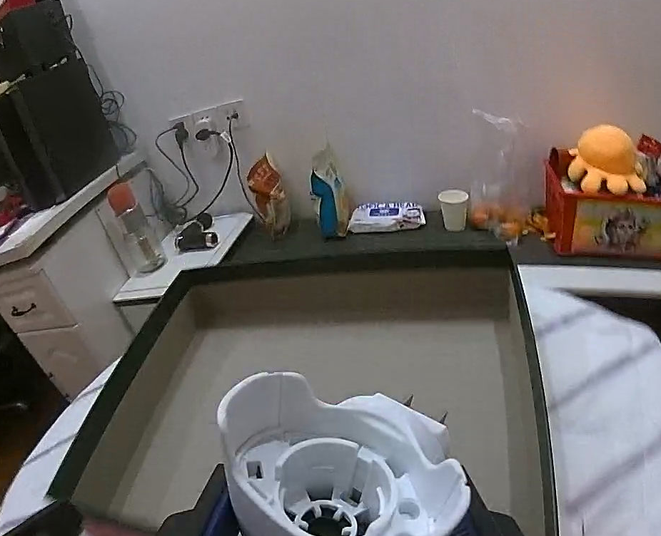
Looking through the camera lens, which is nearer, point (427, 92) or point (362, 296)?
point (362, 296)

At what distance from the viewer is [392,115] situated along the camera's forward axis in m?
1.08

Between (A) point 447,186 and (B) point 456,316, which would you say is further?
(A) point 447,186

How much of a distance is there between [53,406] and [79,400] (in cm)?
148.4

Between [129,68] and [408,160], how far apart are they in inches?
33.93

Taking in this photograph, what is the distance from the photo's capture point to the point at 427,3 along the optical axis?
2.947 ft

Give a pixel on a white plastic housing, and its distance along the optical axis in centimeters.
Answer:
(345, 503), 8.9 centimeters

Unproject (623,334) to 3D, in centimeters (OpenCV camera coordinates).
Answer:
(22.7, 4.0, 28.6)

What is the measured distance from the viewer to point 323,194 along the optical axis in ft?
3.56

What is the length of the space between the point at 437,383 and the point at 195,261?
37.93 inches

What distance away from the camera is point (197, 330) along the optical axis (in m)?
0.39

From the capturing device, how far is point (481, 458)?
0.23 meters

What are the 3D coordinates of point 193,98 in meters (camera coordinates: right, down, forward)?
(-0.384, -0.506, 1.165)

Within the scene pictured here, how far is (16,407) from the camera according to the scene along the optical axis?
4.701 feet

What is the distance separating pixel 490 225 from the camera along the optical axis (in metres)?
1.05

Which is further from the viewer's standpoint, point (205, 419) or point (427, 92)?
point (427, 92)

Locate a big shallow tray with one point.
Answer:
[532, 376]

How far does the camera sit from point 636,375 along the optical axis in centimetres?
25.0

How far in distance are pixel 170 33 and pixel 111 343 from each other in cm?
88.6
